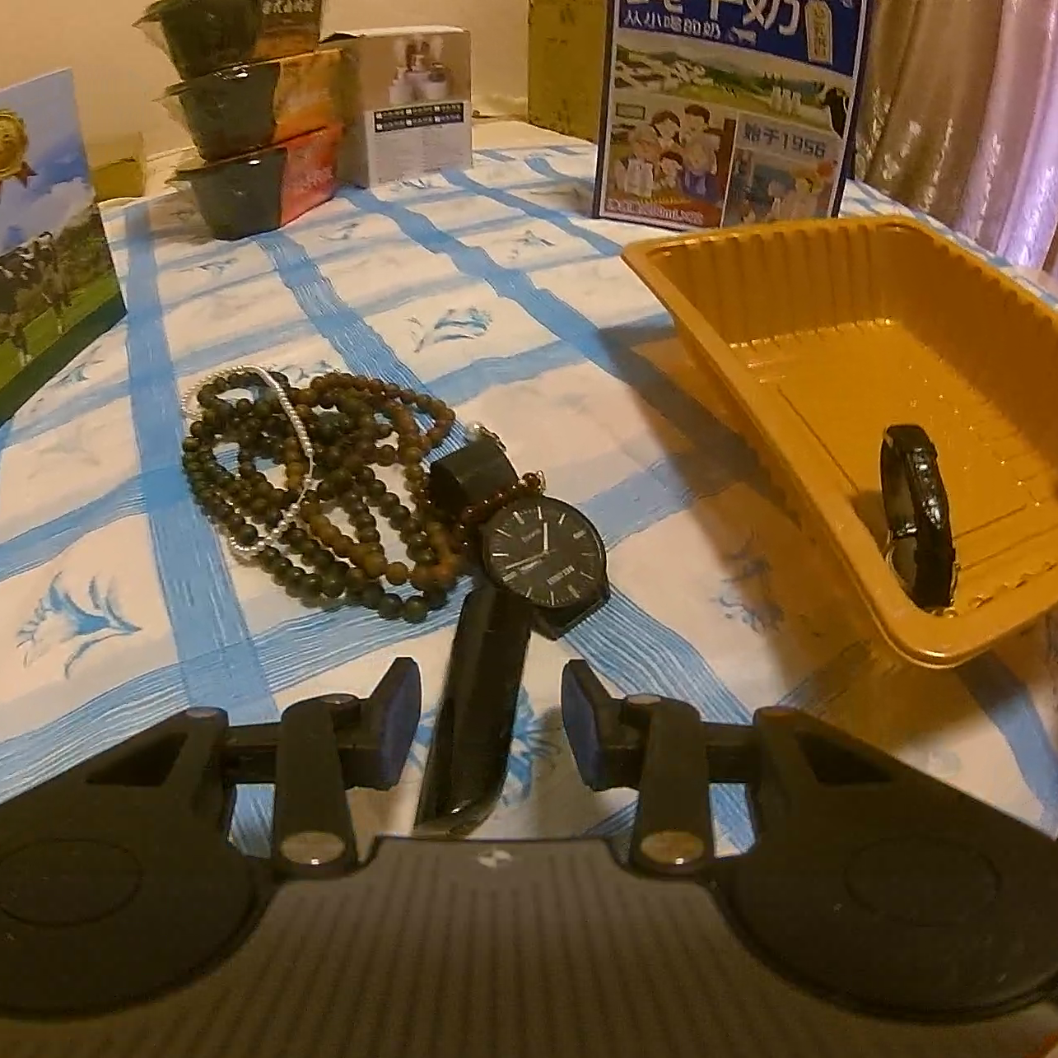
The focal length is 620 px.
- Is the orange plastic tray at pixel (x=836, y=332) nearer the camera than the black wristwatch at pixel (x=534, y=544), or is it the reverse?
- the black wristwatch
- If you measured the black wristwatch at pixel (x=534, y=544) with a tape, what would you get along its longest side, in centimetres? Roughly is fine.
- 7 cm
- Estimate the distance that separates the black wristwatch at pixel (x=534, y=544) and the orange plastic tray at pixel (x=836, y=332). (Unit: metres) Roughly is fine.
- 0.26 m
